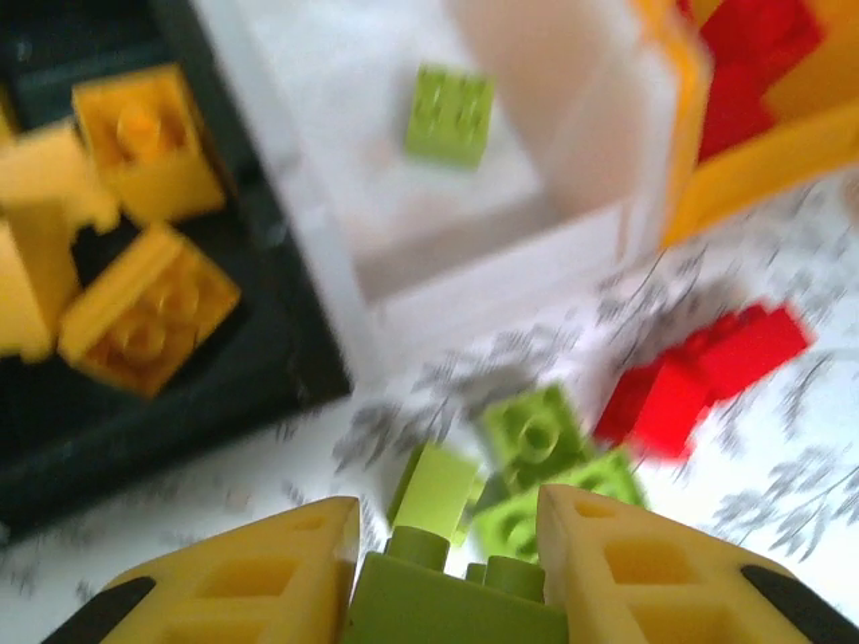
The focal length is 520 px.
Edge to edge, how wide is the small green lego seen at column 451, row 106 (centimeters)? 3.1 centimeters
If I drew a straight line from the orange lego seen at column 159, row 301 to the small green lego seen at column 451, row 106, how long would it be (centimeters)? 13.0 centimeters
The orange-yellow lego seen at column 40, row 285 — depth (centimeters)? 15.9 centimeters
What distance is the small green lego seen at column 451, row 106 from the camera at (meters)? 0.207 meters
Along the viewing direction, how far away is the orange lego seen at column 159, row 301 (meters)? 0.169 meters
